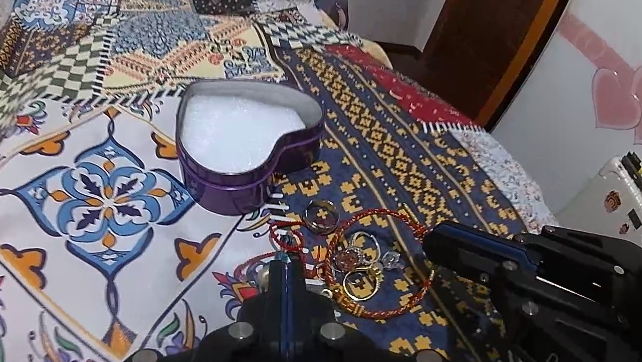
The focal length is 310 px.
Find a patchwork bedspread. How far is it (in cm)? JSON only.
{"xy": [67, 249], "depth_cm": 12.3}
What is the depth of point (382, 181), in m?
0.209
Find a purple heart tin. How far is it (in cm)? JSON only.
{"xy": [243, 193], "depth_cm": 17.0}
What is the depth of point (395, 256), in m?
0.174
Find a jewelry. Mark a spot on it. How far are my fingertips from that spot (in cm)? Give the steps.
Where the fingertips would meet: at (287, 272), depth ≈ 13.1 cm
Jewelry: at (312, 222), depth ≈ 18.2 cm
Forward = object depth - fingertip depth = 18.2 - 13.1 = 5.1 cm
Right of the fingertips ≈ 1.5 cm
Down from the fingertips ≈ -1.6 cm
Straight-line distance = √(forward² + right² + down²) = √(5.1² + 1.5² + (-1.6)²) = 5.6 cm
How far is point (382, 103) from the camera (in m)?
0.278
